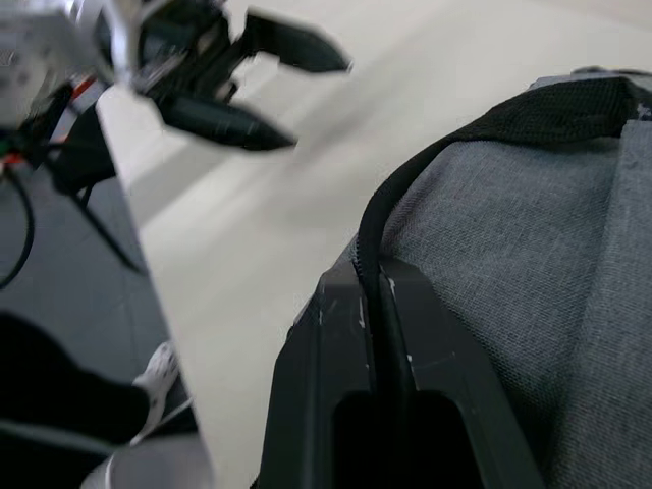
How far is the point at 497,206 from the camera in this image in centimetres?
10.8

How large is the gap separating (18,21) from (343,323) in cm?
27.5

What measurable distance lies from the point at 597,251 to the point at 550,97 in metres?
0.06

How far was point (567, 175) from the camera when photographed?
111 mm

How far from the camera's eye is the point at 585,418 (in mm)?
67

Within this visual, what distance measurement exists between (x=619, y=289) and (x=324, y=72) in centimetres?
21.3

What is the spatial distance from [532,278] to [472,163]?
0.04m

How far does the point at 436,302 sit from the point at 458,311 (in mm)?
26

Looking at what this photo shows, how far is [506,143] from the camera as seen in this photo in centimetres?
12.3

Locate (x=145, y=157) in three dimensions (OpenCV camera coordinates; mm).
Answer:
(-201, -90, 437)

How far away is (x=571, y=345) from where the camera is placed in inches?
3.09

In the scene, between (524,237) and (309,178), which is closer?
(524,237)

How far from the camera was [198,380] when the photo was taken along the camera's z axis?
0.848 ft

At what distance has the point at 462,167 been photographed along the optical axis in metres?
0.12

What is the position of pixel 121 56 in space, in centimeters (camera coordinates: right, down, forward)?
(-11.2, -9.9, 21.4)

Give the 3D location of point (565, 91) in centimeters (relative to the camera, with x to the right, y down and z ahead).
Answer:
(7.5, -4.7, 12.5)

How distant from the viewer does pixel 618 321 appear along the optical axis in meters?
0.07

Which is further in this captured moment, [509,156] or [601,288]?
[509,156]

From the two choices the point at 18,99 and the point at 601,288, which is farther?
the point at 18,99

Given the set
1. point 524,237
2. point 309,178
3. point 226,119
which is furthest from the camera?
point 309,178

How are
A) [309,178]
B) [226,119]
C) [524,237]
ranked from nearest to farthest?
[524,237]
[226,119]
[309,178]

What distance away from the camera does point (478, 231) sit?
0.10m

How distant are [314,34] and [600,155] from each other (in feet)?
0.60
